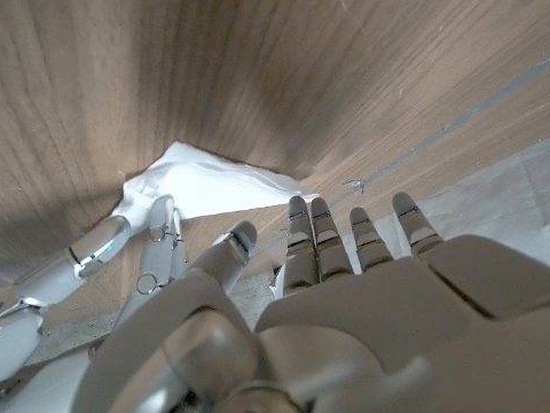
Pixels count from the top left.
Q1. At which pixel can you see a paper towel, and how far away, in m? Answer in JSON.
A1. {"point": [207, 185], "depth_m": 0.20}

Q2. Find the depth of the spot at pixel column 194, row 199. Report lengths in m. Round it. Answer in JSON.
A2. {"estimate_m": 0.21}

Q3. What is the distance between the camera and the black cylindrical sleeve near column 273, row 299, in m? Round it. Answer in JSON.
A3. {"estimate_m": null}

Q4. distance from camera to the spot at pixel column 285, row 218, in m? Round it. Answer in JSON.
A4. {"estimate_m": 0.38}

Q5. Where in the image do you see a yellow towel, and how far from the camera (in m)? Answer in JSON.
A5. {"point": null, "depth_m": null}

